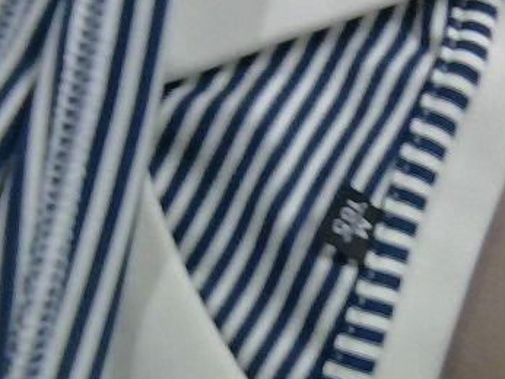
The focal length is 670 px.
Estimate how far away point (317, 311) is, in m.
0.156
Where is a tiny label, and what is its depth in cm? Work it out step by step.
Pixel: (346, 226)
Edge pixels: (337, 250), (367, 196)
Apparent span = sqrt((367 - 337)^2 + (250 - 196)^2) = 62 px
True span: about 1.5 cm
Distance from the camera = focal length * true span / apparent span = 670 * 1.5 / 62 = 16.2 cm
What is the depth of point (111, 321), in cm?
14.5
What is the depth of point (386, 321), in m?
0.157
